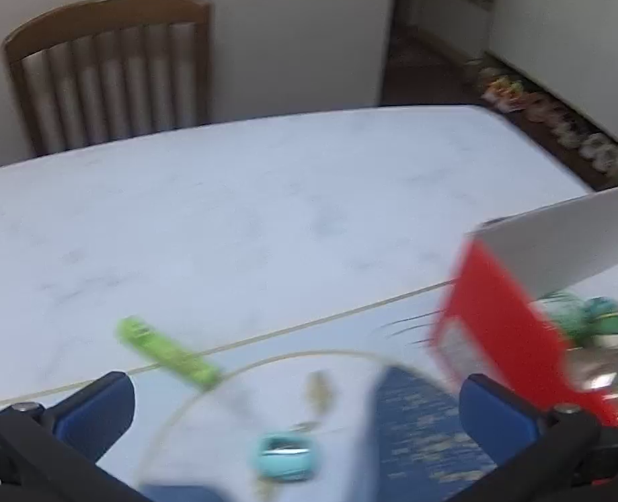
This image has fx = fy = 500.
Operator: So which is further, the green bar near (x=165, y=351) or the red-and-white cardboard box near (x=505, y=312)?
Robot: the green bar
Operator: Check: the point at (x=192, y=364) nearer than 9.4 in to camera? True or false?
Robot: false
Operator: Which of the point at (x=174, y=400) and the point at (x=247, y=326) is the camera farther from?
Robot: the point at (x=247, y=326)
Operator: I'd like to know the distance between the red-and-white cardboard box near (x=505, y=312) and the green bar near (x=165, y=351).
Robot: 8.7 in
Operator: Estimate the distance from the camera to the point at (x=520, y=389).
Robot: 10.7 in
